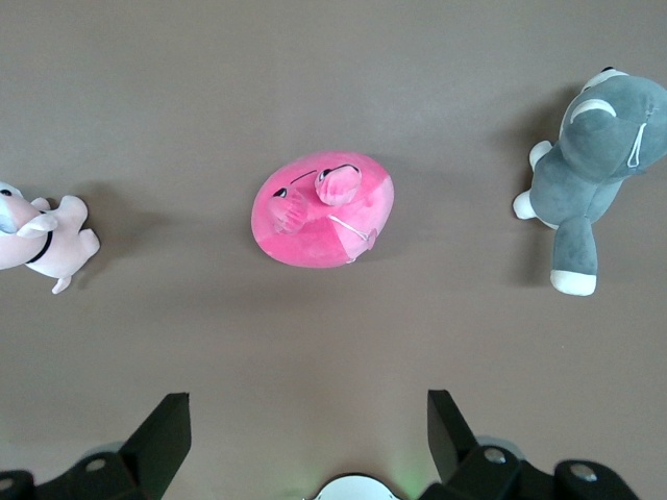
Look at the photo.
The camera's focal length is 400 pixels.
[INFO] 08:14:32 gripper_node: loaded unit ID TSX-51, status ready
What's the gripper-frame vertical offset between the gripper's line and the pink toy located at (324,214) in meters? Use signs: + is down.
-0.068
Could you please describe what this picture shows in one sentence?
A pale pink and white plush toy, a round bright pink one and a grey-blue one with white paws lie on a plain greyish-beige surface, with dark gripper fingers along the bottom edge.
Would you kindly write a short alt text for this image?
Three plush toys lie spread out on a plain surface in front of a robot gripper.
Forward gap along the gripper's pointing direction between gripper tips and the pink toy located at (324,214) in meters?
0.301
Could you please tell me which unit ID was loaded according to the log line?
The loaded unit ID was TSX-51.
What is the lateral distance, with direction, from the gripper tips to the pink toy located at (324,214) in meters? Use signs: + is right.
0.001
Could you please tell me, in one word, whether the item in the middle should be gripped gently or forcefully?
Gently
